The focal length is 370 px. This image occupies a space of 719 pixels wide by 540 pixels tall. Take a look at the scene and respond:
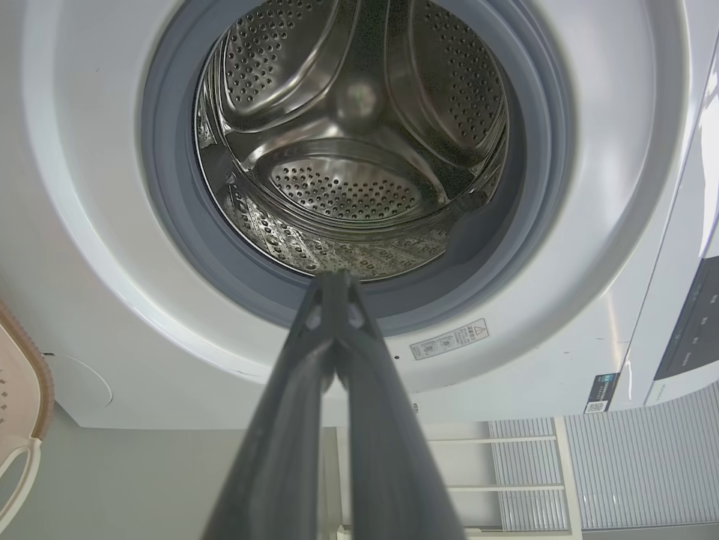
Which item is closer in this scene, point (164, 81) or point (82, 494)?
point (164, 81)

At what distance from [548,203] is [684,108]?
104 mm

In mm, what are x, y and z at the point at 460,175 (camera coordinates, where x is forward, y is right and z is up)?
(675, 183, 172)

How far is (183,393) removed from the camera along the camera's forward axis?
0.45m

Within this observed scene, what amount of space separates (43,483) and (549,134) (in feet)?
2.38

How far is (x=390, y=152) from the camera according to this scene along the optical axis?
0.67 meters

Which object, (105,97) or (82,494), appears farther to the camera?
(82,494)

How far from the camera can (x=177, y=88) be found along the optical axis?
0.27 metres

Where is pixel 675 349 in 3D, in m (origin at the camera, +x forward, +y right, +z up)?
(0.377, 0.317, -0.079)

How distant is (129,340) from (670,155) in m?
0.52

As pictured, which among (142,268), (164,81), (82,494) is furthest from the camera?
(82,494)

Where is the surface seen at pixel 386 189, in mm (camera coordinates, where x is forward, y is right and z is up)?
(713, 52, 155)

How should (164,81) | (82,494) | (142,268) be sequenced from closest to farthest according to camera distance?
1. (164,81)
2. (142,268)
3. (82,494)

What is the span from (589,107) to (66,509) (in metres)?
0.79

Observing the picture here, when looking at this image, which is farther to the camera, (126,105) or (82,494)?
(82,494)

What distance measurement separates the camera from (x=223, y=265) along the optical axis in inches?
14.34

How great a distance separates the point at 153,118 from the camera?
28.3 cm

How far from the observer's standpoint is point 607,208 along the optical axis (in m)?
0.30

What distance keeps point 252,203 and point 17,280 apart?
0.40 m

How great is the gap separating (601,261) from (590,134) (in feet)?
0.37

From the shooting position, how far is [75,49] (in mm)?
255

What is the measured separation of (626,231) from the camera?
0.31 metres

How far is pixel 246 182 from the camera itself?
2.282 ft
